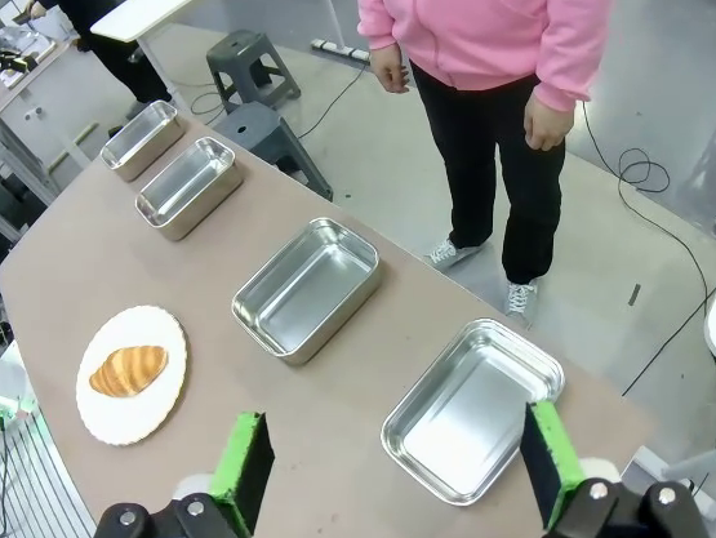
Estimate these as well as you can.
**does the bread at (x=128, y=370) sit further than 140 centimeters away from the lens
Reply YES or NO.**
NO.

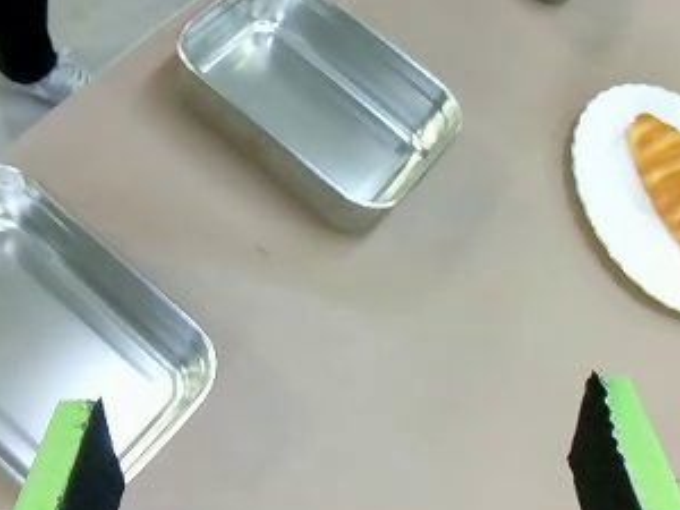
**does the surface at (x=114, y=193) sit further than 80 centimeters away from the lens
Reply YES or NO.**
NO.

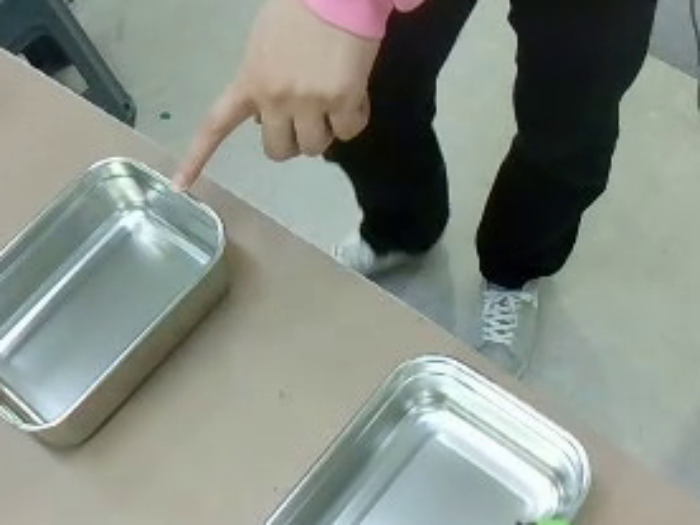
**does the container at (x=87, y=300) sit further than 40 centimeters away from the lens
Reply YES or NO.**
YES.

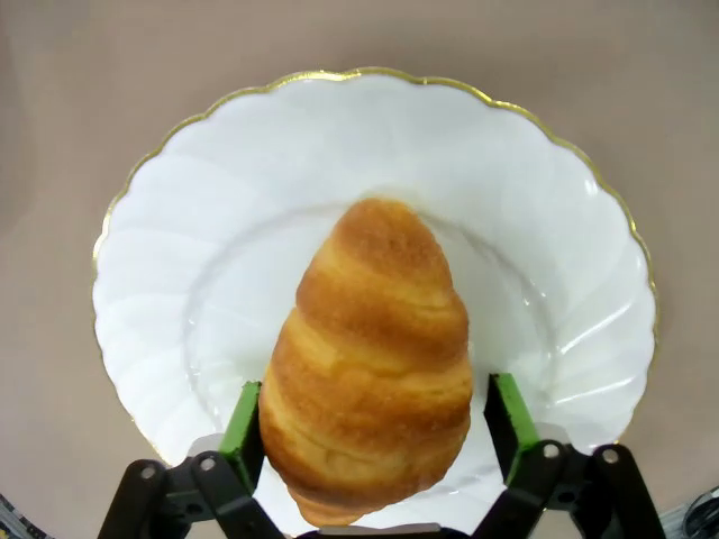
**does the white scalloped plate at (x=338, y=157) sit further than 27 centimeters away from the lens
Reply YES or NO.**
NO.

